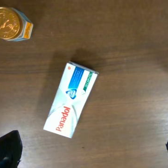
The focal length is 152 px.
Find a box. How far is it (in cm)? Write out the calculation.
Pixel: (71, 101)
Opposite edges: (58, 134), (83, 66)
Size in pixels = √((83 - 58)² + (134 - 66)²) = 72 px
Actual size ≈ 12.2 cm
Distance = focal length · actual size / size in pixels = 152 · 12.2 / 72 = 25.8 cm
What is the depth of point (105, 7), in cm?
24.0
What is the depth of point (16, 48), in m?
0.247
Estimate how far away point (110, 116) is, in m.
0.284
